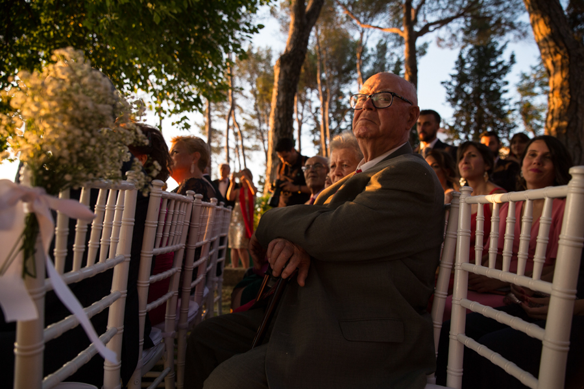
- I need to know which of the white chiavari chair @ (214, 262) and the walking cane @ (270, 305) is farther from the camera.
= white chiavari chair
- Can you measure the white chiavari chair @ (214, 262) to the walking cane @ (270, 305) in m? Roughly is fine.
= 1.3
